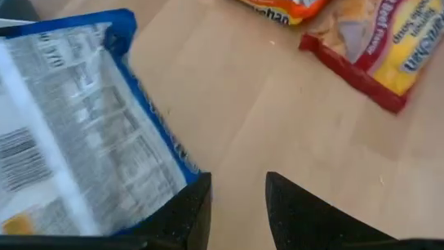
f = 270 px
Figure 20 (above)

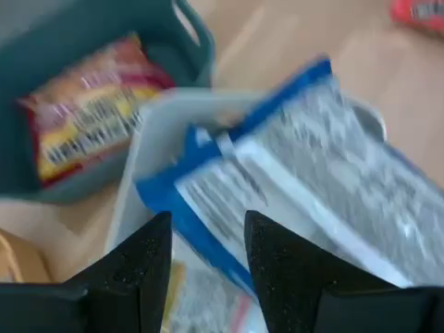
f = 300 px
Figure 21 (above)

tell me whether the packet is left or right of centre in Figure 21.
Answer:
Left.
